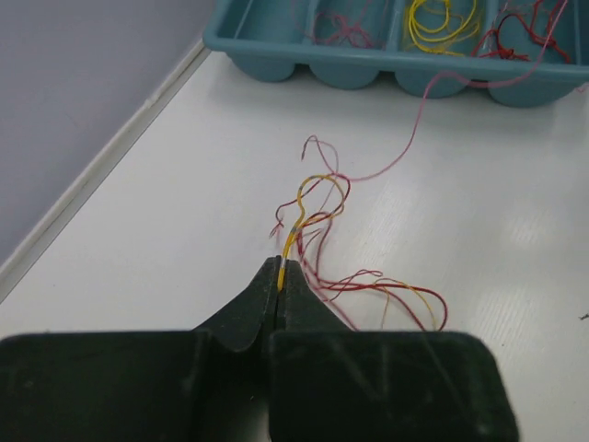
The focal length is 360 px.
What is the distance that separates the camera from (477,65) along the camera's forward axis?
42.0 cm

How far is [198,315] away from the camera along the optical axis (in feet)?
1.41

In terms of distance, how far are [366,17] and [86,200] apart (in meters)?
0.53

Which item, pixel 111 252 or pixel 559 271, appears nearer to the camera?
pixel 559 271

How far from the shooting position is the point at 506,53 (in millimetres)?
509

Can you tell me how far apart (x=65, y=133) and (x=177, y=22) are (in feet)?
0.83

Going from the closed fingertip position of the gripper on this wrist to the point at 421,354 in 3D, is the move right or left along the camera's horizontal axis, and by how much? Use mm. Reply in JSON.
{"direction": "right", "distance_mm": 17}

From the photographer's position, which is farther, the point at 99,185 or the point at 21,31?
the point at 99,185

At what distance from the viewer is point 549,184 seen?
44.4cm

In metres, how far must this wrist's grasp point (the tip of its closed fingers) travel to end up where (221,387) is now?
0.10

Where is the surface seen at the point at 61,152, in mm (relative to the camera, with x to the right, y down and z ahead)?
(-335, -105, 506)

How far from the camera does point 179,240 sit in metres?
0.48

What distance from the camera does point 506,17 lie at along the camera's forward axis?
54.5 centimetres

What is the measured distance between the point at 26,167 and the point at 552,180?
68.0 cm

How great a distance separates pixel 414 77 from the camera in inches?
18.97

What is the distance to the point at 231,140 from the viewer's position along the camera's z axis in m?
0.53

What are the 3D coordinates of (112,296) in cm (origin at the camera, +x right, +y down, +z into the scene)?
(-23.5, 8.9, 45.5)

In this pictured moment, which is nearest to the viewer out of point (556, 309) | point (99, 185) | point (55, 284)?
point (556, 309)

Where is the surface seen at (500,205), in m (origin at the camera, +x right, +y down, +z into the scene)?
(0.250, -0.025, 0.441)

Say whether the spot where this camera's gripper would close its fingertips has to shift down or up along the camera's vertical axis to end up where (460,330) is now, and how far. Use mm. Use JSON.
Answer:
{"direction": "down", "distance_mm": 97}

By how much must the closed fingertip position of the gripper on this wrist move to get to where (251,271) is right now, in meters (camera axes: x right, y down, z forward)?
(-0.051, 0.039, 0.297)

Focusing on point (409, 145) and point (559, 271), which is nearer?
point (559, 271)

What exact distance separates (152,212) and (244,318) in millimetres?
457

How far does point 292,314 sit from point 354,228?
373 millimetres

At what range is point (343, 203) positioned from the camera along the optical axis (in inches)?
18.47

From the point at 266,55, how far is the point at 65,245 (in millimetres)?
379

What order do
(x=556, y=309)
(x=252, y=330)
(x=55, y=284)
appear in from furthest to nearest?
(x=55, y=284)
(x=556, y=309)
(x=252, y=330)
